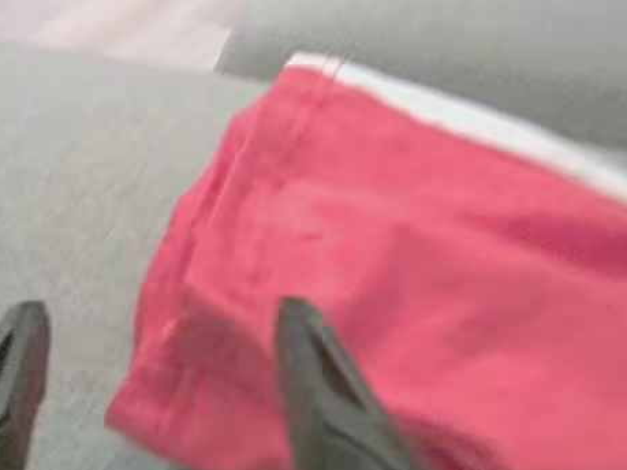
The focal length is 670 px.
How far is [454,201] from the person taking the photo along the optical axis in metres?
0.213

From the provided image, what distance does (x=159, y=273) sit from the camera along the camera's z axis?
0.589 ft

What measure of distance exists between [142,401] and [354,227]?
0.218ft

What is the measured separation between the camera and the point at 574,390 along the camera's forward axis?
0.150m

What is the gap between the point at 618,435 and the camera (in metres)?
0.141

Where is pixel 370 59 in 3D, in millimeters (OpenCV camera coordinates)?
(41, -130, 524)

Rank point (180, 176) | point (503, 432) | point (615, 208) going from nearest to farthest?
point (503, 432) → point (615, 208) → point (180, 176)

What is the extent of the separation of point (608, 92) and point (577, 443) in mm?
395

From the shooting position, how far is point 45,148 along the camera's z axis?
1.044 ft

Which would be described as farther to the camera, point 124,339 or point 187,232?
point 124,339

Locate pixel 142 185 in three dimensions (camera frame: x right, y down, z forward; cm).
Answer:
(-7.5, -2.2, 29.6)

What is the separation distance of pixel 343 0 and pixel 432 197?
0.382 meters

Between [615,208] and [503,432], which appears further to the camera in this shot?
[615,208]

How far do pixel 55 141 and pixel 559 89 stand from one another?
33.4 cm

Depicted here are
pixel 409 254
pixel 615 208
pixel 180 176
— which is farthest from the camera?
pixel 180 176

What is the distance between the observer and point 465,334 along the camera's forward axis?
0.512ft

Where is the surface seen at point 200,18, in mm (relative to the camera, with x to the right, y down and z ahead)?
(-224, -440, 1359)

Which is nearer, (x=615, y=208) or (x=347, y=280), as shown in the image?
(x=347, y=280)

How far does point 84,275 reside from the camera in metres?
0.248

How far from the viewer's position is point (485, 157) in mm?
230

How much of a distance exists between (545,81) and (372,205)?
0.350 metres

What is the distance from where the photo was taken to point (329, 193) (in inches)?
7.69
